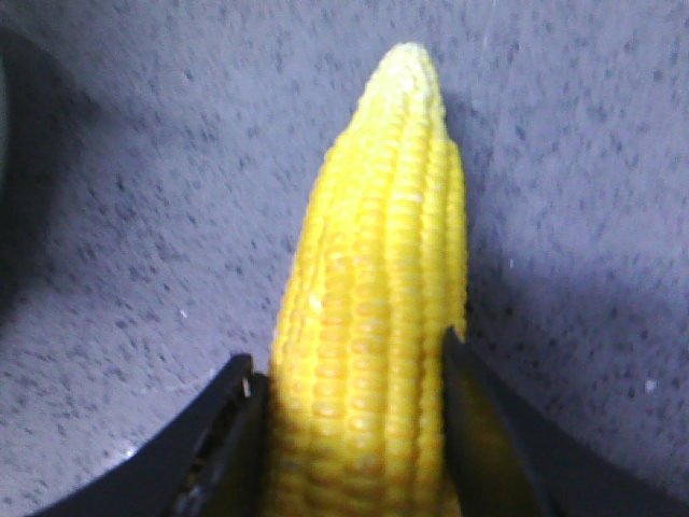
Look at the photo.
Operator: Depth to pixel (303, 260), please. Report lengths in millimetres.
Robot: Around 120 millimetres.
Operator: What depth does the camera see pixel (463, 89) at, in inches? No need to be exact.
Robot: Around 8 inches.
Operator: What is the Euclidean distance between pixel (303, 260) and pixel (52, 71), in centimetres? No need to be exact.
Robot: Around 17 centimetres.
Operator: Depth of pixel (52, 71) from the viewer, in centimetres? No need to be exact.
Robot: Around 23 centimetres.
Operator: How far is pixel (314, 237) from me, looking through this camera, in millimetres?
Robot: Around 122 millimetres.
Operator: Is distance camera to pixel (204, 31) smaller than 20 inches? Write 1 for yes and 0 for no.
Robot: 1
